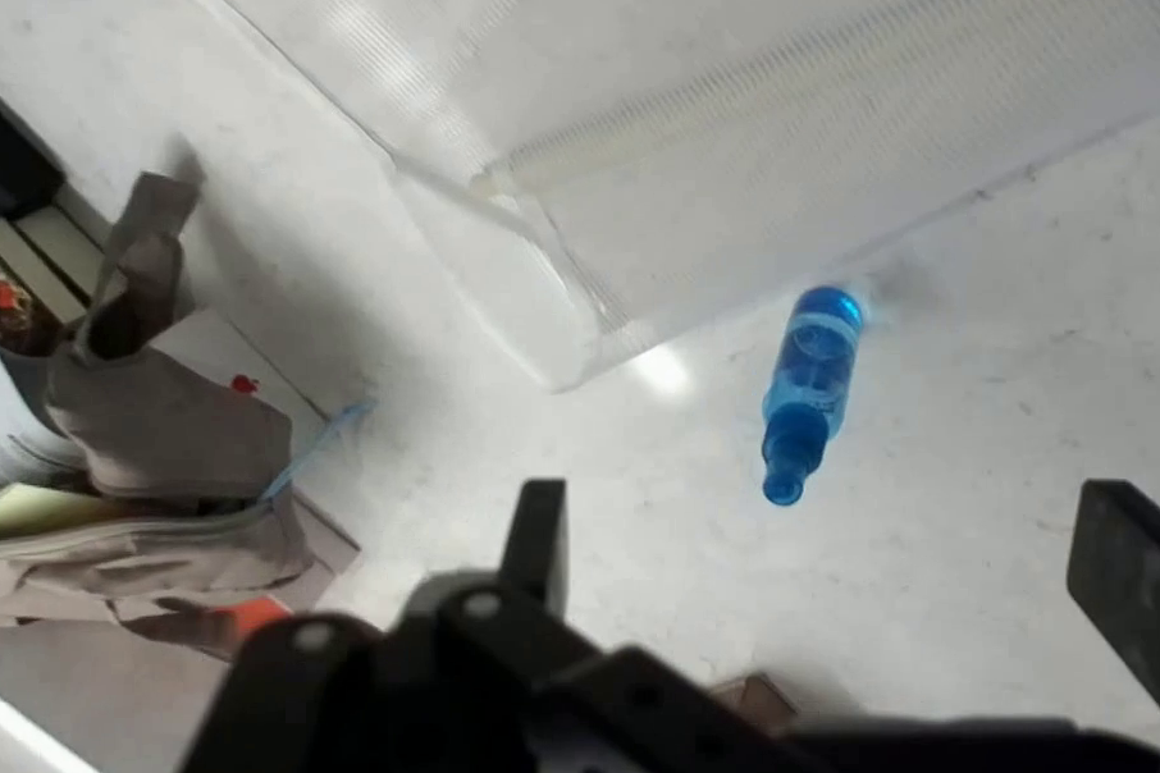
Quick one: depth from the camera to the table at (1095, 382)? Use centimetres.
40.5 centimetres

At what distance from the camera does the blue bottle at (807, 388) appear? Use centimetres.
35.2 centimetres

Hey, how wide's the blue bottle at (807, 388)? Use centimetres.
3.1 centimetres

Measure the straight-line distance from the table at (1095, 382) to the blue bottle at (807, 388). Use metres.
0.144 metres

